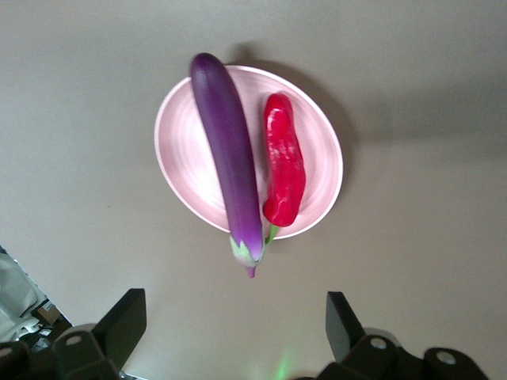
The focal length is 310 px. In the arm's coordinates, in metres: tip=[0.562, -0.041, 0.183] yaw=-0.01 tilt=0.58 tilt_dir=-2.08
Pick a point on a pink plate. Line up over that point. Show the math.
Pink plate: pixel (184, 153)
Spot straight below the gripper: (292, 174)
Offset right in the picture ≈ -0.130 m
Offset up in the picture ≈ -0.011 m (measured parallel to the ground, though from here the point appears above the landing spot)
Picture right, in the arm's axes = (cos(yaw), sin(yaw)) = (cos(-0.01), sin(-0.01)) = (1.000, -0.010)
Picture up, in the arm's axes = (-sin(yaw), cos(yaw)) = (0.010, 1.000)
Move = offset right × picture right + offset up × picture up = -0.130 × (1.000, -0.010) + (-0.011) × (0.010, 1.000) = (-0.130, -0.010) m
Target = tip + move = (0.562, -0.041) + (-0.130, -0.010) = (0.432, -0.051) m
Distance to move = √((-0.130)² + (-0.010)²) = 0.130 m
Lined up before the move (within 0.02 m)? 0.130 ≥ 0.02, so no
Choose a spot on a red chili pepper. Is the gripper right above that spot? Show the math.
Red chili pepper: pixel (287, 178)
Spot straight below the gripper: (292, 174)
Offset right in the picture ≈ -0.004 m
Offset up in the picture ≈ -0.004 m
Picture right, in the arm's axes = (cos(yaw), sin(yaw)) = (cos(-0.01), sin(-0.01)) = (1.000, -0.010)
Picture up, in the arm's axes = (-sin(yaw), cos(yaw)) = (0.010, 1.000)
Move = offset right × picture right + offset up × picture up = -0.004 × (1.000, -0.010) + (-0.004) × (0.010, 1.000) = (-0.004, -0.004) m
Target = tip + move = (0.562, -0.041) + (-0.004, -0.004) = (0.558, -0.045) m
Distance to move = √((-0.004)² + (-0.004)²) = 0.006 m
Lined up (within 0.02 m)? 0.006 < 0.02, so yes
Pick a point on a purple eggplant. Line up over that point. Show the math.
Purple eggplant: pixel (215, 93)
Spot straight below the gripper: (292, 174)
Offset right in the picture ≈ -0.061 m
Offset up in the picture ≈ 0.075 m
Picture right, in the arm's axes = (cos(yaw), sin(yaw)) = (cos(-0.01), sin(-0.01)) = (1.000, -0.010)
Picture up, in the arm's axes = (-sin(yaw), cos(yaw)) = (0.010, 1.000)
Move = offset right × picture right + offset up × picture up = -0.061 × (1.000, -0.010) + 0.075 × (0.010, 1.000) = (-0.060, 0.076) m
Target = tip + move = (0.562, -0.041) + (-0.060, 0.076) = (0.502, 0.035) m
Distance to move = √((-0.060)² + 0.076²) = 0.097 m
Lined up before the move (within 0.02 m)? 0.097 ≥ 0.02, so no
